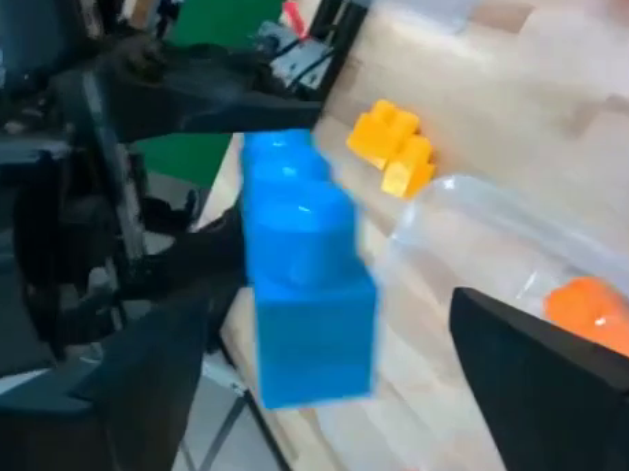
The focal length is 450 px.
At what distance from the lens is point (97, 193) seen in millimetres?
165

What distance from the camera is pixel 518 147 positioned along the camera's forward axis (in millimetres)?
371

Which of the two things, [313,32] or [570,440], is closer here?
[570,440]

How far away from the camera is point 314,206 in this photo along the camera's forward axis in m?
0.112

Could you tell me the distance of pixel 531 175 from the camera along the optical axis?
1.184 feet

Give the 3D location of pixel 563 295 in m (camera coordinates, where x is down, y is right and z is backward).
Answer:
(0.038, 0.157, -0.286)

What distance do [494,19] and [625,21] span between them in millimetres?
107

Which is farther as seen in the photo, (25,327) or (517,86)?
(517,86)

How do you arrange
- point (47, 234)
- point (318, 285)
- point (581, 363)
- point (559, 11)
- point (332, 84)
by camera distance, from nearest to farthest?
point (581, 363), point (318, 285), point (47, 234), point (559, 11), point (332, 84)

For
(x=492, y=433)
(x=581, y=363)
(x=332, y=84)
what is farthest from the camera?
(x=332, y=84)

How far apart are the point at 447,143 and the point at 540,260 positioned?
14.0 centimetres

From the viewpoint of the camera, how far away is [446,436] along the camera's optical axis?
38.9 cm

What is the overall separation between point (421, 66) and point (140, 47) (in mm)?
362

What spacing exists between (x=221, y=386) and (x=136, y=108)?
0.600m

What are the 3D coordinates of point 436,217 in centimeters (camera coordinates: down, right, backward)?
(-1.8, 11.4, -42.4)

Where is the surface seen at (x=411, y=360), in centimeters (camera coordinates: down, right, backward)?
(11.8, 9.2, -42.5)

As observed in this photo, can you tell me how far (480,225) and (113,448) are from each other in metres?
0.373

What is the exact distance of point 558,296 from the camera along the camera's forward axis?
28.9 cm

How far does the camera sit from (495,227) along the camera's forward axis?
37.8 centimetres

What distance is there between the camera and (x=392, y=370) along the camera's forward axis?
1.443 ft

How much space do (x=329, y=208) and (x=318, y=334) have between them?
33 mm

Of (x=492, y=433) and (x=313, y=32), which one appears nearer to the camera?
(x=492, y=433)

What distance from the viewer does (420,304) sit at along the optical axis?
0.425 m
